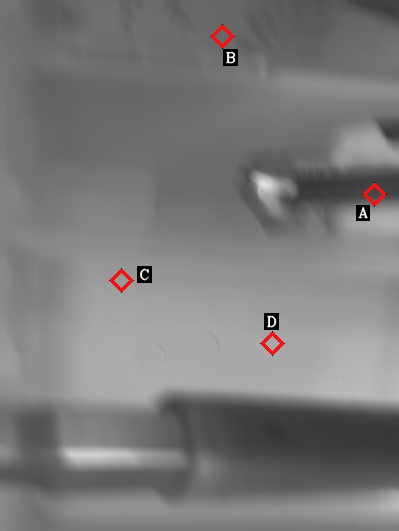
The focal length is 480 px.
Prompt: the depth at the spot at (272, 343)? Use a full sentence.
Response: The z-distance from the camera to the spot at (272, 343) is 21.6 centimetres.

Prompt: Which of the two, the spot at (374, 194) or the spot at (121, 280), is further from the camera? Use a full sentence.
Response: Given the spot at (374, 194) and the spot at (121, 280), the farther one from the lens is the spot at (121, 280).

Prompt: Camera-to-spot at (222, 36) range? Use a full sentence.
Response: The image puts the spot at (222, 36) at a depth of 24.8 centimetres.

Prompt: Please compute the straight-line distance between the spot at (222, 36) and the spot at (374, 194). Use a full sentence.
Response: The real-world distance between the spot at (222, 36) and the spot at (374, 194) is approximately 13.2 centimetres.

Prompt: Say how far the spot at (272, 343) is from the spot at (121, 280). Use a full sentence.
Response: As the crow flies, the spot at (272, 343) to the spot at (121, 280) is 6.7 centimetres.

